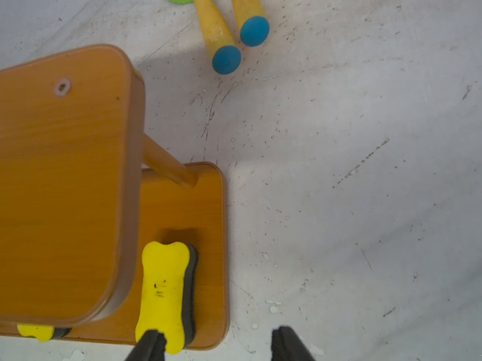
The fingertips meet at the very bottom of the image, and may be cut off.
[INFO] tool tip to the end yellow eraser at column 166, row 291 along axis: 8.2 cm
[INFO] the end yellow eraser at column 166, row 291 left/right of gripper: Left
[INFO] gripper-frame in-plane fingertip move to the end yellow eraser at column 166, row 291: Left: 3.7 cm, then down: 6.2 cm
